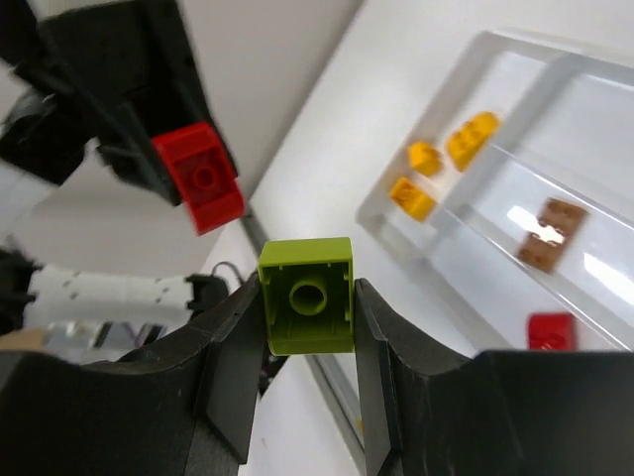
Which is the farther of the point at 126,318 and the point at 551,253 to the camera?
the point at 126,318

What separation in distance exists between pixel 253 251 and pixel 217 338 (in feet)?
2.25

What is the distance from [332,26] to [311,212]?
0.36 m

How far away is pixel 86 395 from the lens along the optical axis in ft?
0.14

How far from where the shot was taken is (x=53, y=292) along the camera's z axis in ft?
1.53

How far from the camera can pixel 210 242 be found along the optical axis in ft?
2.90

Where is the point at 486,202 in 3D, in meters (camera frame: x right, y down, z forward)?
(0.172, -0.035, 0.414)

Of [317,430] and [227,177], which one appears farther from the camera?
[317,430]

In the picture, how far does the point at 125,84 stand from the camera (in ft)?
0.79

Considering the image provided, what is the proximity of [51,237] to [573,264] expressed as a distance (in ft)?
2.75

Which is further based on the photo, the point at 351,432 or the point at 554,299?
the point at 351,432

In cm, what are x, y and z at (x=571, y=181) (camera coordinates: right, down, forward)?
(22.6, -4.9, 35.5)

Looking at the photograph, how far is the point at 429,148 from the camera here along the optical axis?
47.1 cm

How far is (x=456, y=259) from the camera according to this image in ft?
1.39

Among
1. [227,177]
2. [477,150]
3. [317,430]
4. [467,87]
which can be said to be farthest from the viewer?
[317,430]

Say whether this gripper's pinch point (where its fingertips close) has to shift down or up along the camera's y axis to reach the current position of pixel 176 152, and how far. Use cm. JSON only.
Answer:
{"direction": "up", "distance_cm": 6.6}

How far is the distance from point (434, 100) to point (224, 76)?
0.41 metres

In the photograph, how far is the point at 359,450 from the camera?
457 millimetres

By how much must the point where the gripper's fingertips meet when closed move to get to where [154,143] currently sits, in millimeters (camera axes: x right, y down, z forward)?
(-92, -71, 70)

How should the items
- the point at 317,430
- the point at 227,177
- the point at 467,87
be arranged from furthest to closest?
the point at 317,430
the point at 467,87
the point at 227,177

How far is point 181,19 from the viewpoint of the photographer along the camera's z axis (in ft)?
0.81

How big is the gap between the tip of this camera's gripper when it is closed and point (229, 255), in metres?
0.71

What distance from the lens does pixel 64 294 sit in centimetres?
47.3

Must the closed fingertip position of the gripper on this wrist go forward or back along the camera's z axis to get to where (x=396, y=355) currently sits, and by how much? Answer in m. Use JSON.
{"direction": "back", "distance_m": 0.074}

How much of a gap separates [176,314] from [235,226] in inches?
13.09

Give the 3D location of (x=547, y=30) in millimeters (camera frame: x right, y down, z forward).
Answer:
(241, -223, 418)

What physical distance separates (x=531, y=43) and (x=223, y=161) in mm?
348
